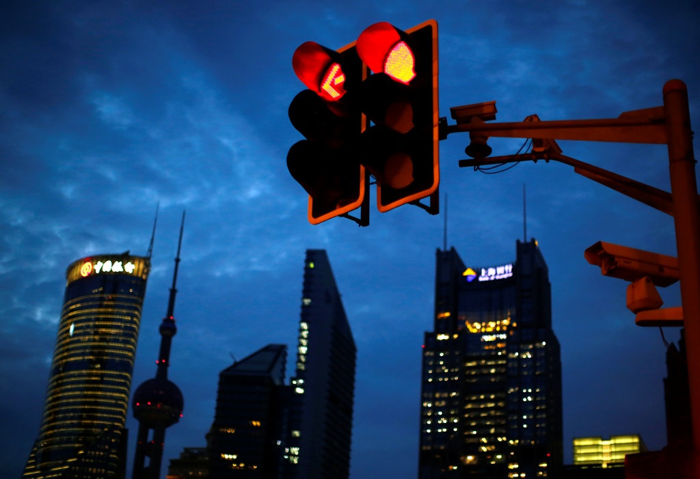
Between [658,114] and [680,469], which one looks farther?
[658,114]

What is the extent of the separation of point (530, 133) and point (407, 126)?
122cm

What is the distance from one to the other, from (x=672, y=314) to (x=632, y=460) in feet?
3.79

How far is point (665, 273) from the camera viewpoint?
20.0ft

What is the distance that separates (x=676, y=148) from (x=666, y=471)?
229cm

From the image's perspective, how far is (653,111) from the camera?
6047 mm

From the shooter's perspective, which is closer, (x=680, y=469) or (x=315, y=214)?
(x=680, y=469)

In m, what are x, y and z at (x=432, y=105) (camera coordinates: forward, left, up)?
(5.25, -0.54, 0.88)

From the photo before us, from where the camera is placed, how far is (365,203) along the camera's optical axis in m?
5.77

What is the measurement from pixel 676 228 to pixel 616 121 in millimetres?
944

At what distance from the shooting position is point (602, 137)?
6.00 m

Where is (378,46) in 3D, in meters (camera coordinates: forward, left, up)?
(5.17, -0.18, 1.26)

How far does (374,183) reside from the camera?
19.4 ft

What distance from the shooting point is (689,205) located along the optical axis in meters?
5.61

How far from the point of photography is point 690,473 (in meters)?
4.96

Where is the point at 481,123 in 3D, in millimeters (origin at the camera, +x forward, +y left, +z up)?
(5965, -986, 871)

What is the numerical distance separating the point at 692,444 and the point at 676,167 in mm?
1955

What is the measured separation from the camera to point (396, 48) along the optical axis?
17.2ft

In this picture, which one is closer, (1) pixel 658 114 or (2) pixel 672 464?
(2) pixel 672 464

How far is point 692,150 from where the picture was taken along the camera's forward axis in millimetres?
5762

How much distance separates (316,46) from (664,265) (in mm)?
3102
